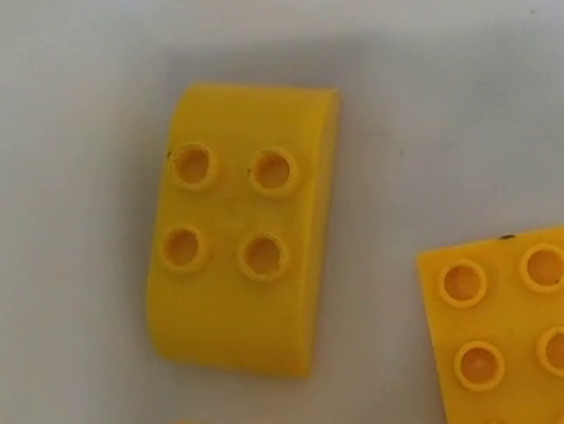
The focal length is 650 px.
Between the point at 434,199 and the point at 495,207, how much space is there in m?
0.01

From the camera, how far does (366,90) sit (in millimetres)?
148

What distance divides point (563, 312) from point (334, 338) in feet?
0.16

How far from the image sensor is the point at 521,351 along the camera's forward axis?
0.12 meters

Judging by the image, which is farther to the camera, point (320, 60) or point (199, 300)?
point (320, 60)

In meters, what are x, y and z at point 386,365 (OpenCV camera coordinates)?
(0.023, 0.033, 0.138)

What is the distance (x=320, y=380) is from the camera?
0.462 feet

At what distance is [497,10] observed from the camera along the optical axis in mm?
140

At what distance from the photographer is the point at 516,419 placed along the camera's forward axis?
11.8 cm

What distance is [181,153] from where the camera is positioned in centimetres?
12.9

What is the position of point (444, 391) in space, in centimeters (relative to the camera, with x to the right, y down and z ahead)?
(3.1, 3.5, 12.2)

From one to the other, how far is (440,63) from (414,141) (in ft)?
0.06

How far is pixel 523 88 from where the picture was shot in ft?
0.46

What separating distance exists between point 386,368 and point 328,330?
0.01 meters

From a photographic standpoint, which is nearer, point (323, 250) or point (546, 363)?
point (546, 363)

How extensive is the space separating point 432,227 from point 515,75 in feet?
0.13

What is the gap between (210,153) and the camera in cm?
12.7

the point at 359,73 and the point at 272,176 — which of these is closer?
the point at 272,176

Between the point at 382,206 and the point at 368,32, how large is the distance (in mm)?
39

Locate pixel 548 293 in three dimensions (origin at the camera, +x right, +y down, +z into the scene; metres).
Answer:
(0.051, 0.016, 0.120)

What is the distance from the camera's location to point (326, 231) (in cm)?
14.2
